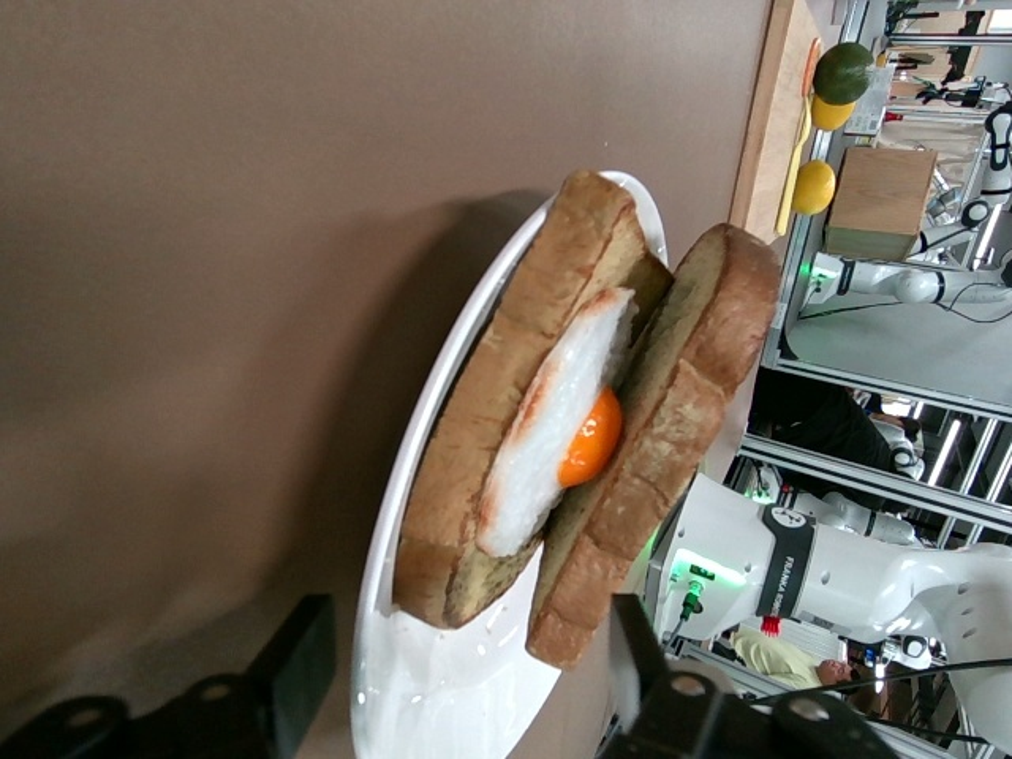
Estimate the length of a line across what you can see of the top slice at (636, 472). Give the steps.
Real span ≈ 13.9 cm
Endpoints: (542, 661), (754, 237)
Apparent span = √((754 − 542)² + (661 − 237)²) = 474 px
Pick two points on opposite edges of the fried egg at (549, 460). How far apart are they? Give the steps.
Real span ≈ 8.5 cm
Endpoints: (502, 555), (633, 293)
Apparent span = √((633 − 502)² + (555 − 293)²) = 293 px
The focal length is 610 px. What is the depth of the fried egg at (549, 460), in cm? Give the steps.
Distance from the camera = focal length × real span ÷ apparent span = 610 × 8.5 ÷ 293 = 17.7 cm
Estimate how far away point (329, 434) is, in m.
0.154
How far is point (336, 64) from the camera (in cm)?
12.7
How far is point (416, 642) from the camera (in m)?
0.187
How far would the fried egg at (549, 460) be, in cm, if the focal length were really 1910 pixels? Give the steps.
Distance from the camera = focal length × real span ÷ apparent span = 1910 × 8.5 ÷ 293 = 55.4 cm
